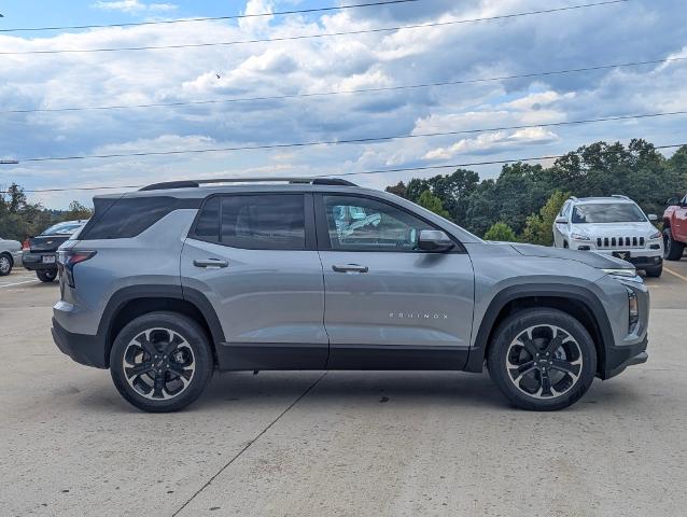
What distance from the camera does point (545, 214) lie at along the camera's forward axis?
6900 centimetres

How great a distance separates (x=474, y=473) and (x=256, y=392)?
105 inches

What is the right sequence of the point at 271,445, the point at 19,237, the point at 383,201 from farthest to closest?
1. the point at 19,237
2. the point at 383,201
3. the point at 271,445

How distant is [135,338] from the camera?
18.8ft

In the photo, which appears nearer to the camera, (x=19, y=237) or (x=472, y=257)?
(x=472, y=257)

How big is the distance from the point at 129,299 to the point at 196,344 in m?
0.64

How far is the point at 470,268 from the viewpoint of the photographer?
18.4ft

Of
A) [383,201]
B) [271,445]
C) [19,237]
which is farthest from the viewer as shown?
[19,237]

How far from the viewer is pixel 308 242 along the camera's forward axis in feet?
18.9

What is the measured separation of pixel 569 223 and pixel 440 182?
5361 centimetres

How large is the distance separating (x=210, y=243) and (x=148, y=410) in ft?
4.60

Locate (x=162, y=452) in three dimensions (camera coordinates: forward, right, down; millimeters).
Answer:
(4820, -1191, 1276)

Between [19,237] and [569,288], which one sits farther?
[19,237]

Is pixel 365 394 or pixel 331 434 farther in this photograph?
pixel 365 394

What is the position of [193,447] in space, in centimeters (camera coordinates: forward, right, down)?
(493, -101, 127)

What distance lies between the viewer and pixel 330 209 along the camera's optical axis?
5.89 meters

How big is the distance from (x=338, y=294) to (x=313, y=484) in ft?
5.75

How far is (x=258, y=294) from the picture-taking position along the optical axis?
565 centimetres

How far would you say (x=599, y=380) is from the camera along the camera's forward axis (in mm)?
6824

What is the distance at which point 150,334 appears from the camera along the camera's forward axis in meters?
5.75

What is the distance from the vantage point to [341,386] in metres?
6.72

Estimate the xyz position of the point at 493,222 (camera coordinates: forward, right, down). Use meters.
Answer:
(66.81, 13.67, -3.28)

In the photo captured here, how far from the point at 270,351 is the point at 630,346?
2.78 metres
